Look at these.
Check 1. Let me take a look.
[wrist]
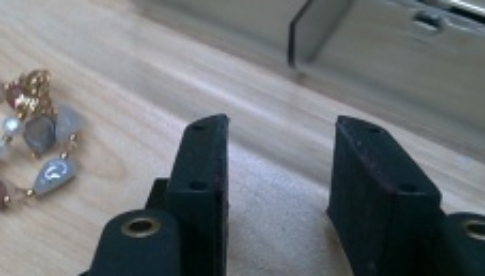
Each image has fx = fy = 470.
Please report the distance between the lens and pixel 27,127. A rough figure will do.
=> Around 0.13 meters
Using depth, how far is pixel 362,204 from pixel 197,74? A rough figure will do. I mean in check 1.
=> Around 0.07 meters
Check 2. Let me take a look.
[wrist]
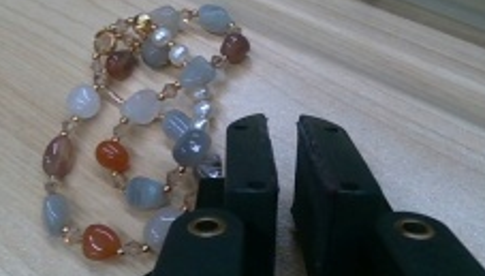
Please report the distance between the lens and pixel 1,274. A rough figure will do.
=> Around 0.11 meters
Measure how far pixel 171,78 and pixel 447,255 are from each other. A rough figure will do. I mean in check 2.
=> Around 0.09 meters
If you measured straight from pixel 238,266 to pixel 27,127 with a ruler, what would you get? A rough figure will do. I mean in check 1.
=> Around 0.07 meters
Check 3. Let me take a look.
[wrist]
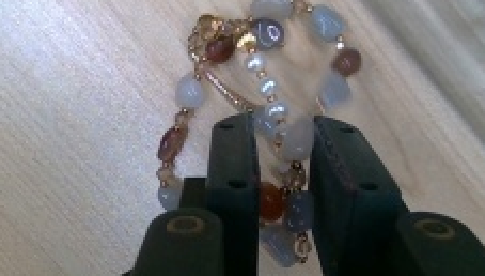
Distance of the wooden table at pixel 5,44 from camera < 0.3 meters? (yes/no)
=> Yes
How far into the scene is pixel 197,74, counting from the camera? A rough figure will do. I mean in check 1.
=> Around 0.14 meters
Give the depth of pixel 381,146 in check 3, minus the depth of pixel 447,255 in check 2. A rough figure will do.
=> 0.08 meters
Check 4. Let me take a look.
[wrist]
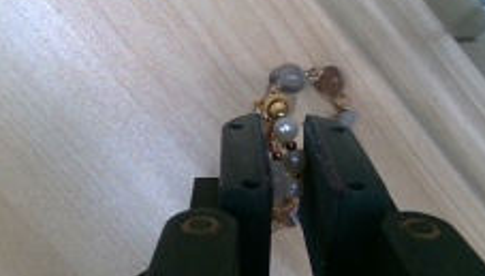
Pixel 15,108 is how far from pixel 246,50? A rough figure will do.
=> Around 0.08 meters
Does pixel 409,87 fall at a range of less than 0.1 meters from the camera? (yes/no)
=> No
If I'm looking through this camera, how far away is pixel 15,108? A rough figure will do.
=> Around 0.16 meters
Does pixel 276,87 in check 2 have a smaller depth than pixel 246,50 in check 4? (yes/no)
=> Yes
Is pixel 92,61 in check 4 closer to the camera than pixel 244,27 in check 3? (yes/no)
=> No
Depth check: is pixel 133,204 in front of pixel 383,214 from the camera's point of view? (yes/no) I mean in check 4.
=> No
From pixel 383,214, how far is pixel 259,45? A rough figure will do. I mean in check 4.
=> Around 0.09 meters
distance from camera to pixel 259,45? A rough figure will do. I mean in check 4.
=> Around 0.15 meters
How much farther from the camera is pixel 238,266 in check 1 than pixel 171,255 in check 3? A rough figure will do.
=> 0.04 meters
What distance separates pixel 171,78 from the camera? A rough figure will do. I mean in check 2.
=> Around 0.14 meters
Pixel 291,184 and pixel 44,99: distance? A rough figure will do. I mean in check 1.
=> Around 0.08 meters
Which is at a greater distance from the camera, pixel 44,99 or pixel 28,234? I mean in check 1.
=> Pixel 44,99
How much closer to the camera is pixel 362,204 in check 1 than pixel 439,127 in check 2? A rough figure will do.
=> 0.04 meters
